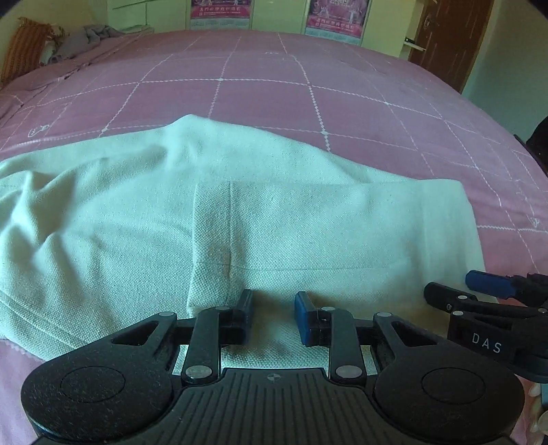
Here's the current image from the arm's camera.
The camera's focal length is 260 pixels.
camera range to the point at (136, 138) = 24.5 cm.
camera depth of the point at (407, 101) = 43.9 cm.
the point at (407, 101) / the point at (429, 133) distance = 12.7 cm.
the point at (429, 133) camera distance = 37.0 cm.
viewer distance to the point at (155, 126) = 28.5 cm.
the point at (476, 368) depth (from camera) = 4.9 cm.
